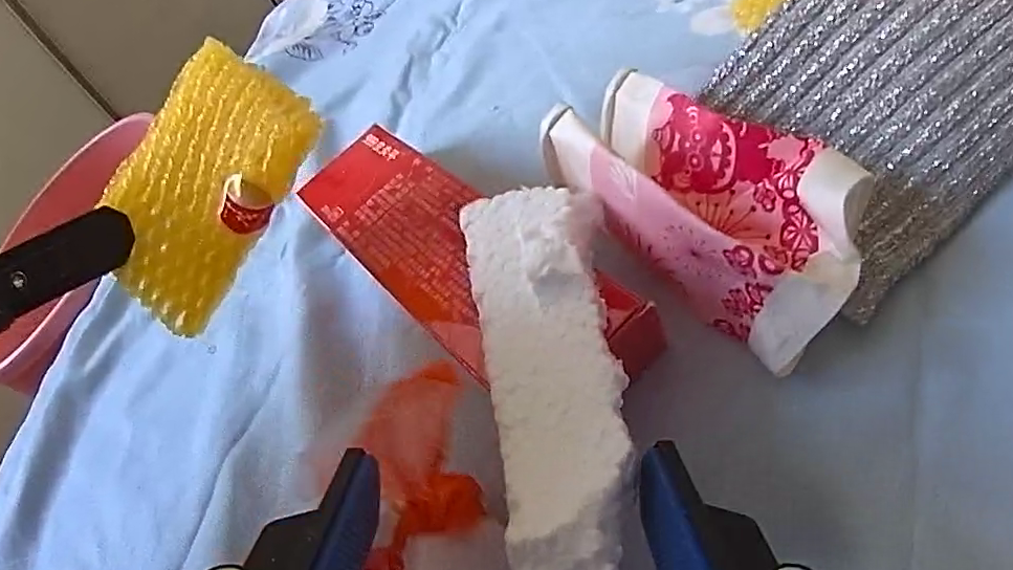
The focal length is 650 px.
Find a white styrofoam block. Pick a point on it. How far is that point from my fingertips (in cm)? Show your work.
Where the fingertips would meet: at (512, 472), depth ≈ 12.9 cm
White styrofoam block: at (555, 376), depth ≈ 12.6 cm
Forward = object depth − fingertip depth = 12.6 − 12.9 = -0.3 cm
Right of the fingertips ≈ 0.9 cm
Down from the fingertips ≈ -2.0 cm
Distance = √(forward² + right² + down²) = √((-0.3)² + 0.9² + (-2.0)²) = 2.2 cm
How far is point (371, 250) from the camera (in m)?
0.19
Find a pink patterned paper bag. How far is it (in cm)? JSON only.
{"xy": [747, 215], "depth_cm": 14.4}
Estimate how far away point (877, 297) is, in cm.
14.0
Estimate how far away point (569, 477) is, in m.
0.11
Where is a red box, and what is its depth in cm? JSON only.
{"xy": [387, 201], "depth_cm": 20.2}
